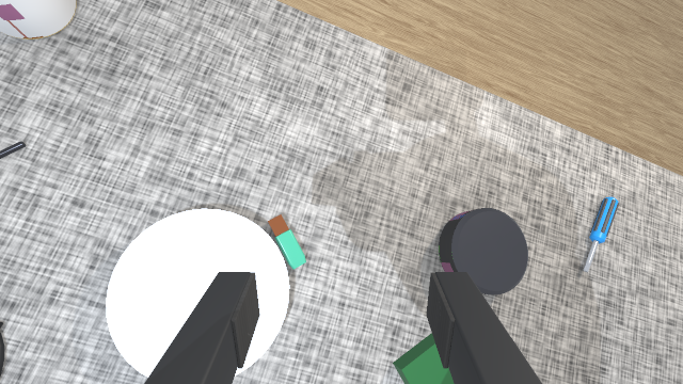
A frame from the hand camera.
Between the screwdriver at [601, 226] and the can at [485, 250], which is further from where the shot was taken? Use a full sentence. Of the can at [485, 250] and the screwdriver at [601, 226], the more distant from the viewpoint is the screwdriver.
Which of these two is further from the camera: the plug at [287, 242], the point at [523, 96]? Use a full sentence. Comparing the point at [523, 96] and the plug at [287, 242], the more distant object is the point at [523, 96].
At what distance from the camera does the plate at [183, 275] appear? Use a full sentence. The camera sees the plate at [183, 275] at a depth of 300mm.
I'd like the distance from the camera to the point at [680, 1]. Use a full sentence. The estimated depth of the point at [680, 1] from the camera is 1522mm.
